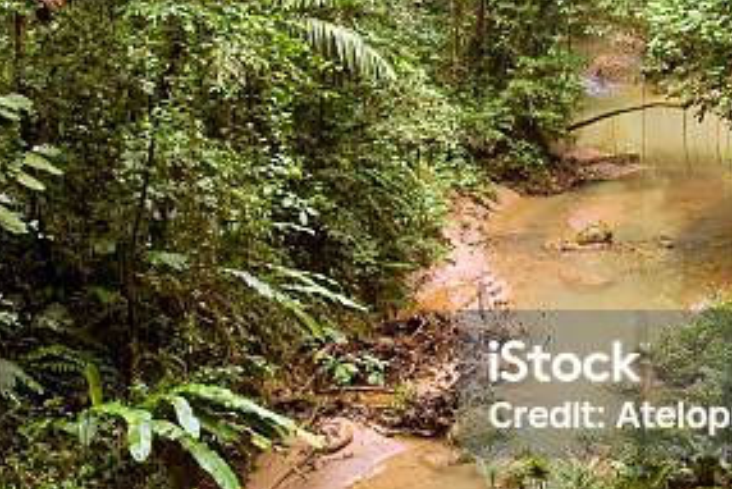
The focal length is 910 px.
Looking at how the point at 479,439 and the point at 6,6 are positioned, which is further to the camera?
the point at 479,439

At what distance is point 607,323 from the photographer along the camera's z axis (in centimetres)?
768

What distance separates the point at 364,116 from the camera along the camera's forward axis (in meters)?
8.67

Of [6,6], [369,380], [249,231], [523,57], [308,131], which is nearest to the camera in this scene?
[6,6]

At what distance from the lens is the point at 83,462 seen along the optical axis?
4.28m

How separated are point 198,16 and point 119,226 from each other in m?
1.24

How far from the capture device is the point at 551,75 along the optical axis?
13.3 m

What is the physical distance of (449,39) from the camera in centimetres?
1324

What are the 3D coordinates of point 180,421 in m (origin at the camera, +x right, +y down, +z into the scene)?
(-0.90, 0.85, 4.37)

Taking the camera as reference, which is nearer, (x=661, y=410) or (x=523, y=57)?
(x=661, y=410)

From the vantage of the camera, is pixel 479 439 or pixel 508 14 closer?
pixel 479 439

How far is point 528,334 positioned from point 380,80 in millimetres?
2818

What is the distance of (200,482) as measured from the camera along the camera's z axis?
17.0 ft

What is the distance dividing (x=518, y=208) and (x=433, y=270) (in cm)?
317

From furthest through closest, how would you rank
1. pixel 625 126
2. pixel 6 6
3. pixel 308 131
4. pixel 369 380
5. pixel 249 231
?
pixel 625 126 → pixel 308 131 → pixel 369 380 → pixel 249 231 → pixel 6 6

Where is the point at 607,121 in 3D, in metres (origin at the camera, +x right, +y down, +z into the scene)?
(4.50, -2.31, 17.18)

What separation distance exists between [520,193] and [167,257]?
796cm

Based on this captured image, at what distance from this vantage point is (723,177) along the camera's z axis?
515 inches

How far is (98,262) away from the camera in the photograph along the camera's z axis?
506cm

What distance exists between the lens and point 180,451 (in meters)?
5.03

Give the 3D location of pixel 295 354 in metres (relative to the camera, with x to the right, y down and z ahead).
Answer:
(-0.53, 0.81, 6.75)

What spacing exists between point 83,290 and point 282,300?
1174 millimetres

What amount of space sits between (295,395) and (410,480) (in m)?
1.06
